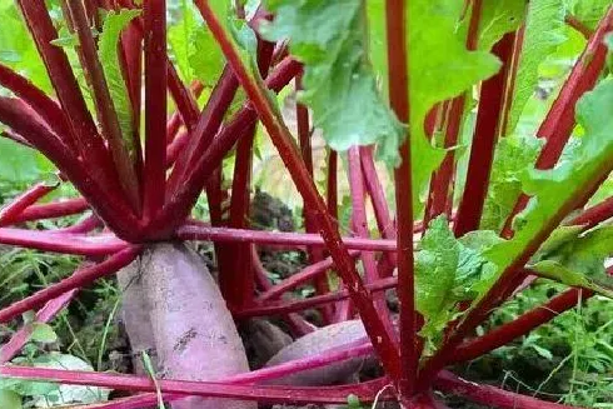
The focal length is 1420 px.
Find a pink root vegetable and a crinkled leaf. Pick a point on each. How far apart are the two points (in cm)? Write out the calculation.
Pink root vegetable: pixel (197, 358), depth: about 95.8 cm
Crinkled leaf: pixel (115, 70), depth: about 93.9 cm
Gap across the image: about 19.9 cm
Depth gap = 95.8 - 93.9 = 1.9 cm
Distance = sqrt(gap across the image^2 + depth gap^2) = sqrt(19.9^2 + 1.9^2) = 20.0 cm
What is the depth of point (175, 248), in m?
1.01
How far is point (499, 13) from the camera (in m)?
0.78
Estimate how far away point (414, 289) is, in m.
0.83
